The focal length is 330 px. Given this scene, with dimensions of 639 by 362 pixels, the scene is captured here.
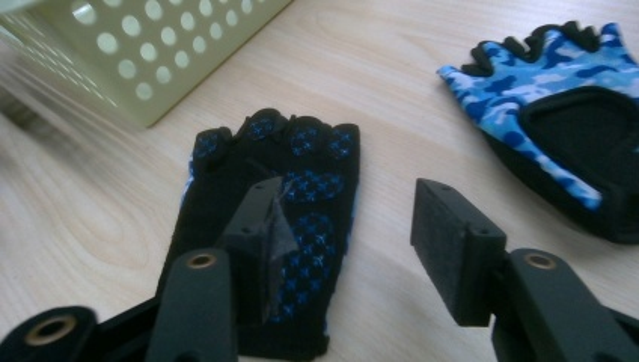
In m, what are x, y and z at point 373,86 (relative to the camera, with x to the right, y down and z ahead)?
(0.032, -0.055, 0.191)

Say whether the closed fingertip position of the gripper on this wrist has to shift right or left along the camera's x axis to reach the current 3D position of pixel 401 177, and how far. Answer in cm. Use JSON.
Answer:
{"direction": "right", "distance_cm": 3.0}

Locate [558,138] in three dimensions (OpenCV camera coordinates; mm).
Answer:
(102, -18, 139)

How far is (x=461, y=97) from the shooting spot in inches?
6.35

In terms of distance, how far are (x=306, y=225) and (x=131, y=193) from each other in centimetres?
10.6

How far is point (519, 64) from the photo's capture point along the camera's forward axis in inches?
6.44

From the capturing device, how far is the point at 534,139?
0.128 m

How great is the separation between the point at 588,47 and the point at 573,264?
0.107 meters

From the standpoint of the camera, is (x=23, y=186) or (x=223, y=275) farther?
(x=23, y=186)

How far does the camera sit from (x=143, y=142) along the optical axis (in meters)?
0.198

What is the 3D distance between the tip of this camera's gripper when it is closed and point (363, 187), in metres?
0.045

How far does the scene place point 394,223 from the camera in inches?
5.61

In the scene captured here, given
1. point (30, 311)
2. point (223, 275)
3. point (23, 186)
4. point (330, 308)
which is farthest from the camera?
point (23, 186)

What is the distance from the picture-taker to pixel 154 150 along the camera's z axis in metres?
0.192

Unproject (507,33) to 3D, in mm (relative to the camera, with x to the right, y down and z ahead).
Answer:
(114, -89, 197)

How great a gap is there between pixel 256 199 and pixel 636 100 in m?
0.165

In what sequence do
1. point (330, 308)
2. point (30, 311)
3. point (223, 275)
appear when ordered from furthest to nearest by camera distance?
point (30, 311) → point (330, 308) → point (223, 275)

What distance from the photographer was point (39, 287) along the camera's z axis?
0.155 metres

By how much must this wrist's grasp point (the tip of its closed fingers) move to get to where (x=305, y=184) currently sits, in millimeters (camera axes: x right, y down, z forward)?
(-15, -5, 34)

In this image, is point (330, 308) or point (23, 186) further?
point (23, 186)

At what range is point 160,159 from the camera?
0.617ft

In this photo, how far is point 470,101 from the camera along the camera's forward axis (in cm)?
15.7

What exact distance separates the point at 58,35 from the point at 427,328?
19.7 centimetres

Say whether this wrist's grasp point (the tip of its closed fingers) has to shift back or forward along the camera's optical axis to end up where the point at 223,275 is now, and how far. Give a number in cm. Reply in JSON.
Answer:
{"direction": "back", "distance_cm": 5.0}

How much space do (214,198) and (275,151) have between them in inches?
1.43

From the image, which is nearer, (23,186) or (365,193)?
(365,193)

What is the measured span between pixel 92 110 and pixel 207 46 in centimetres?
9.4
